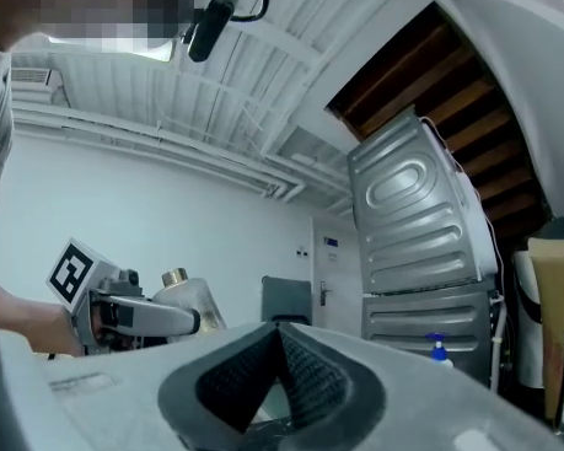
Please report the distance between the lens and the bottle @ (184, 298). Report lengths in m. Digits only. 0.17
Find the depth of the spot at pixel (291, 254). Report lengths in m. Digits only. 2.37
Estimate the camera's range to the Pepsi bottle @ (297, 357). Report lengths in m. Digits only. not in view
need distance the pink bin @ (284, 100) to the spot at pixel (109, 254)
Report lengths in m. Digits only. not in view
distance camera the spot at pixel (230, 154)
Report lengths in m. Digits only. 1.90
